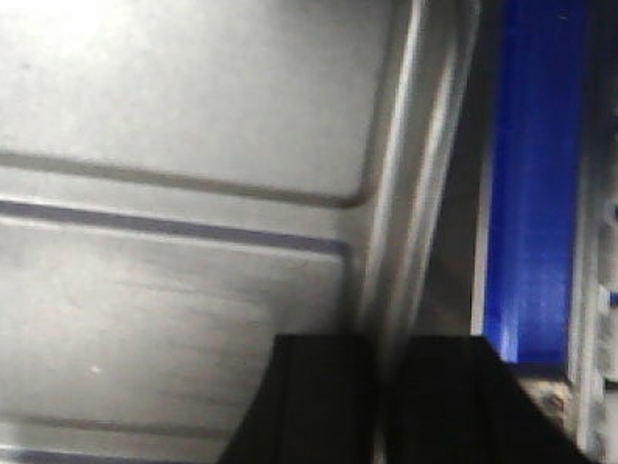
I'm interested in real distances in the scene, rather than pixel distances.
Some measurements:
**So how far is the point at [109, 270] from the point at [598, 265]? Reply in plain English.**
Straight line: 238 millimetres.

**So how far is the point at [411, 150] from the point at [189, 296]? Reply in plain English.**
Straight line: 42 millimetres.

**So how far is the point at [607, 30] from the point at [539, 439]? Reply in plain English.**
Straight line: 265 millimetres.

**Depth to the point at [539, 439], please. Reply in plain English.**
Looks like 84 millimetres.

**Farther one, the point at [189, 296] or the point at [607, 30]? Reply in plain English.**
It would be the point at [607, 30].

**Range to the point at [195, 64]? Reply in plain English.**
It's roughly 118 millimetres from the lens.

**Which is closer to the camera if you compare the point at [109, 270] and the point at [598, 265]? Reply in plain English.**
It looks like the point at [109, 270] is nearer.

**Range to the point at [411, 150]? Reply in plain English.**
Around 118 millimetres.

